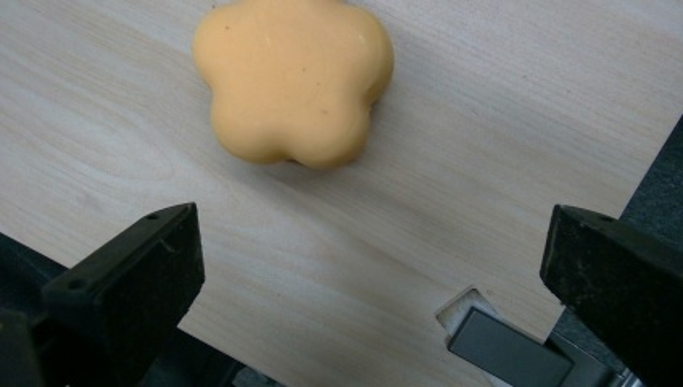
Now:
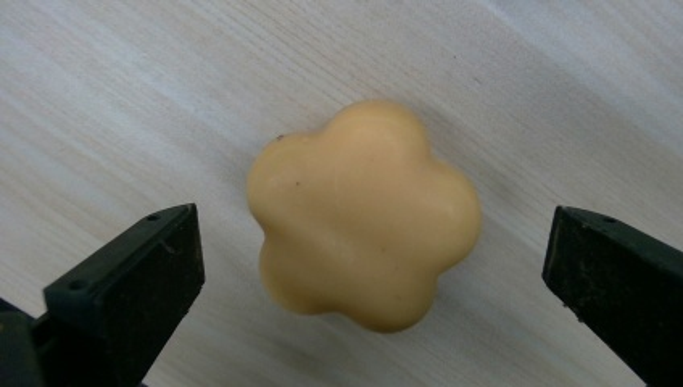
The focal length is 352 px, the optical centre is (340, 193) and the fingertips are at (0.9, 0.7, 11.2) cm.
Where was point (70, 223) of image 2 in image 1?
[68, 156]
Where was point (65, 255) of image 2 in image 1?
[67, 188]
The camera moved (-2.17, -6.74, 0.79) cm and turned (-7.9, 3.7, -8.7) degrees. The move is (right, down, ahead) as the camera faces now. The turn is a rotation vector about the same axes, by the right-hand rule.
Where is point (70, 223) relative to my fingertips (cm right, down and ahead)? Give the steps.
In image 1: (68, 156)
Lens distortion: small
Corrected for the turn = (68, 156) rotated by (7.9, -3.7, 8.7) degrees = (33, 56)
Parallax in y = 56 - 223 = -167 px
Pixels from centre = 56 - 193 = -137 px
Depth = (focal length × move down - pixels from centre × move ahead) / parallax = (352 × (-6.74) - (-137) × 0.79) / (-167) = (-2372.48 - (-108.23)) / (-167) = -2264.25 / (-167) = 13.6 cm
Right of the camera ≈ -10.6 cm
Down from the camera ≈ 1.2 cm
From the fingertips = (right, down, depth) - fingertips = (-10.6, 1.2, 13.6) - (0.9, 0.7, 11.2) = (-11.5, 0.5, 2.4) cm
Would the fingertips close on that exact spot? no
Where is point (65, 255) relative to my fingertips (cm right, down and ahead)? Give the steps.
In image 1: (67, 188)
Lens distortion: small
Corrected for the turn = (67, 188) rotated by (7.9, -3.7, 8.7) degrees = (31, 91)
Parallax in y = 91 - 255 = -164 px
Pixels from centre = 91 - 193 = -102 px
Depth = (focal length × move down - pixels from centre × move ahead) / parallax = (352 × (-6.74) - (-102) × 0.79) / (-164) = (-2372.48 - (-80.58)) / (-164) = -2291.9 / (-164) = 14.0 cm
Right of the camera ≈ -11.1 cm
Down from the camera ≈ 2.5 cm
From the fingertips = (right, down, depth) - fingertips = (-11.1, 2.5, 14.0) - (0.9, 0.7, 11.2) = (-12.0, 1.8, 2.8) cm
Would the fingertips close on that exact spot? no
